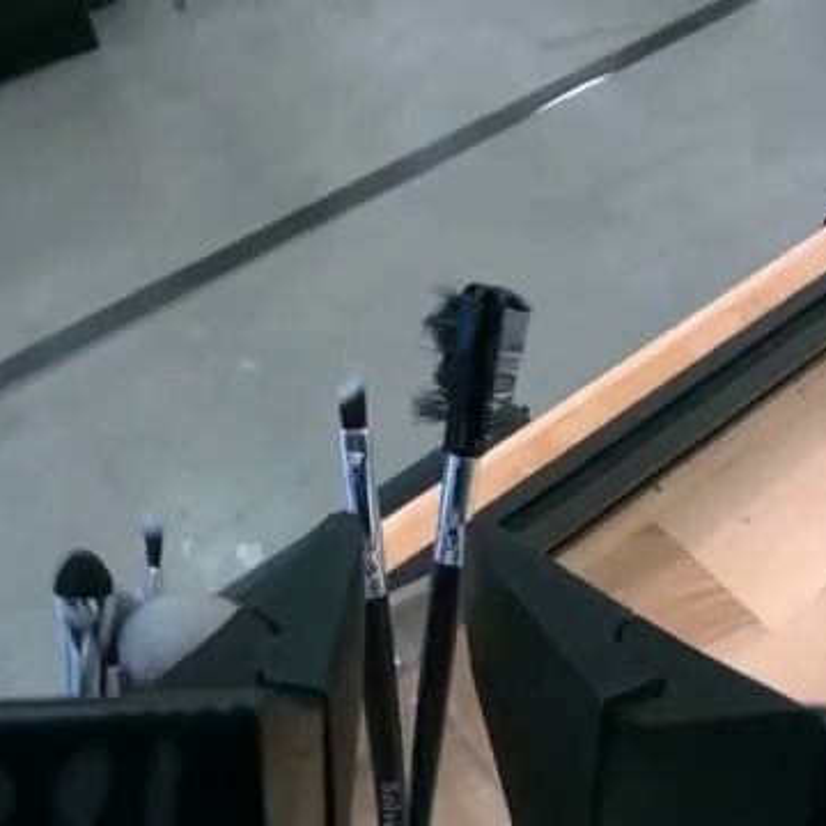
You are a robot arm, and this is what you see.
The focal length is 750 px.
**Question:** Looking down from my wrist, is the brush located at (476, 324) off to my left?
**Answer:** no

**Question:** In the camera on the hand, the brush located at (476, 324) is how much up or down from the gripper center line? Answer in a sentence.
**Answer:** In the wrist camera image, the vertical offset of the brush located at (476, 324) from the gripper's pointing line is 2.8 centimetres up.

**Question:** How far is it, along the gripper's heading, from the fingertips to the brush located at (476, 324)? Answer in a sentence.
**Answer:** Only counting the approach direction, the brush located at (476, 324) is forward of the fingertip plane by 2.5 centimetres.

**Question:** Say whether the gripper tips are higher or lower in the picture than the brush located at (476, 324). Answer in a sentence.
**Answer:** The gripper tips are lower in the picture.

